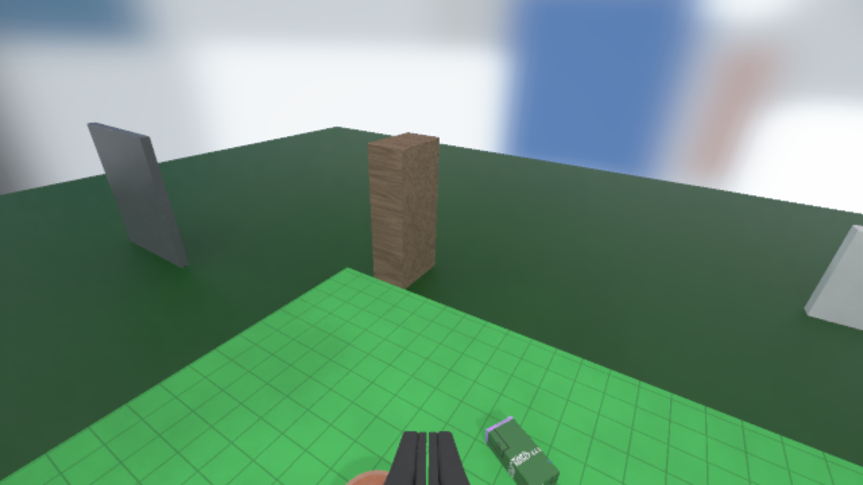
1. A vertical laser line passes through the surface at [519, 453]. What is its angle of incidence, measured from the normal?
0 degrees
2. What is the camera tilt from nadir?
63 degrees
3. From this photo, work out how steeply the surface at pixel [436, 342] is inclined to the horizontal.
0 degrees
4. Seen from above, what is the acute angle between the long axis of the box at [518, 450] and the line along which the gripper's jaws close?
60 degrees
